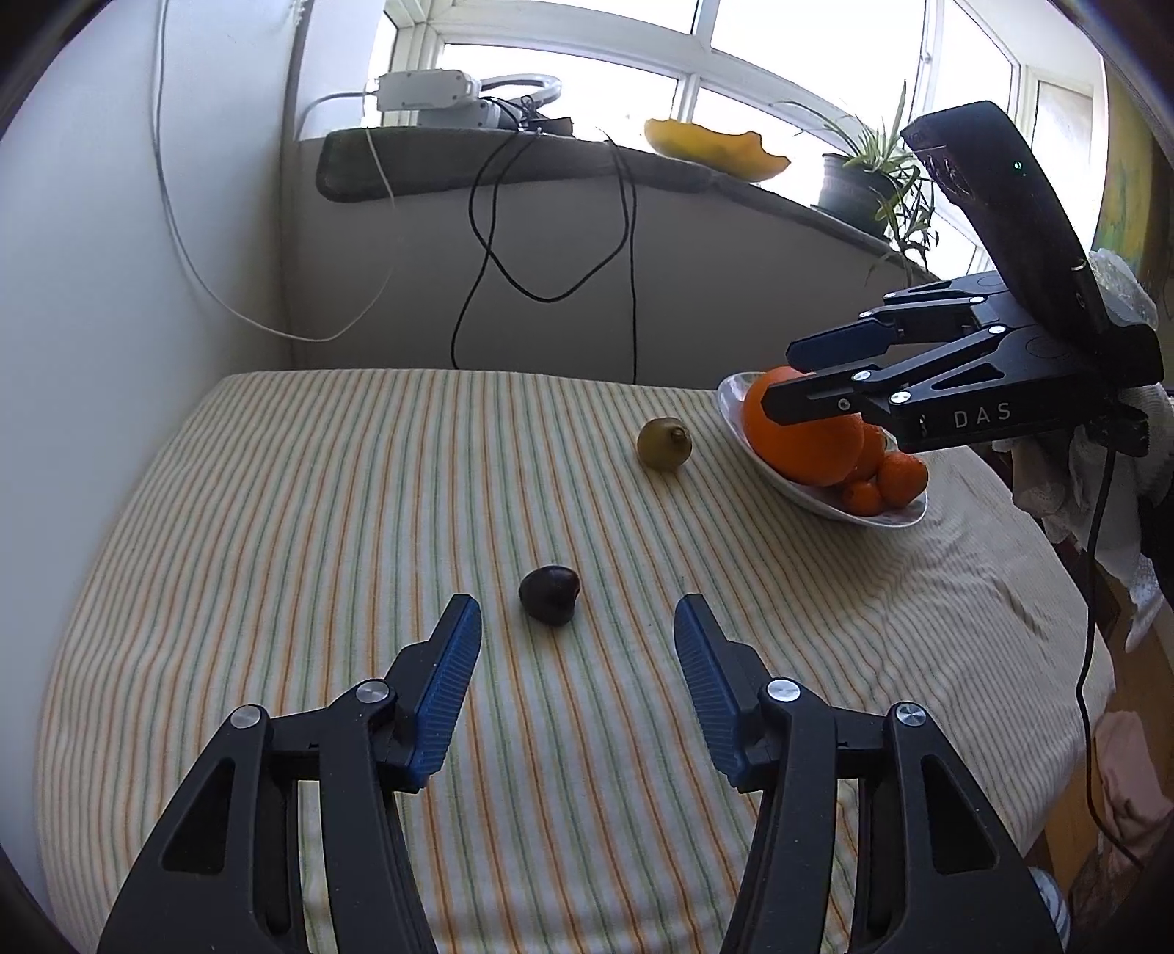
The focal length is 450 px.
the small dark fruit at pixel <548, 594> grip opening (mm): 23
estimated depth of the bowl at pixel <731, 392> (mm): 315
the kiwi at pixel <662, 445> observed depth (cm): 26
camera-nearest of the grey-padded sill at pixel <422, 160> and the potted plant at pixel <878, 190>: grey-padded sill
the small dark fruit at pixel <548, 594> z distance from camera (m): 0.18
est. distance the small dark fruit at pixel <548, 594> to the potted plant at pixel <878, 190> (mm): 649
